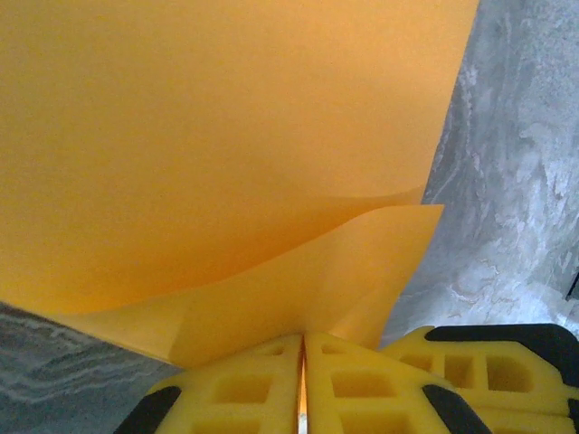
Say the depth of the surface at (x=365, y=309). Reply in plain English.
Somewhere near 105 millimeters.
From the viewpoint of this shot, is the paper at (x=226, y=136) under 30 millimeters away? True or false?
False.
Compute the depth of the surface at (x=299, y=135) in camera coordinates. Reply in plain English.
I'd say 68 millimeters.
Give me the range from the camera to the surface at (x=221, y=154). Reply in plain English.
58 millimeters or so.
